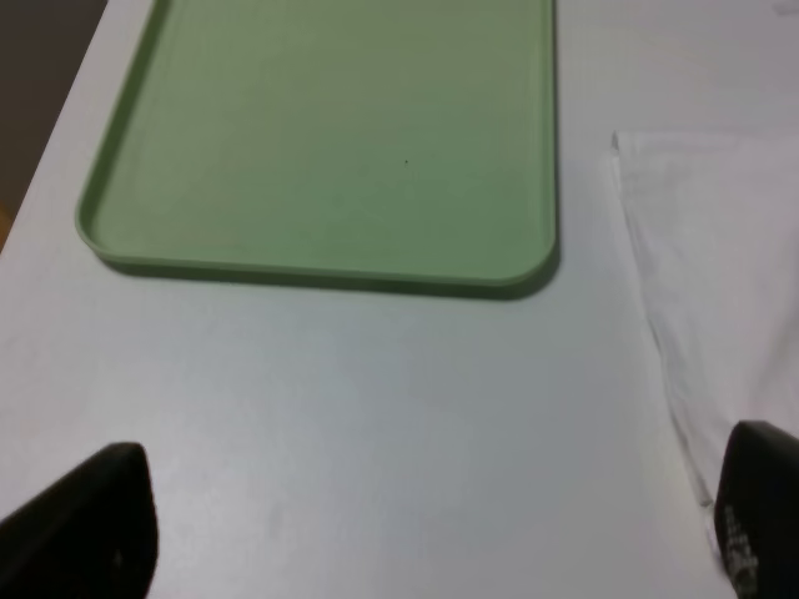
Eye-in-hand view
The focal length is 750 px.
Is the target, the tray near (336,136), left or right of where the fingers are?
left
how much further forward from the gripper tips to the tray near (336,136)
about 30.6 cm
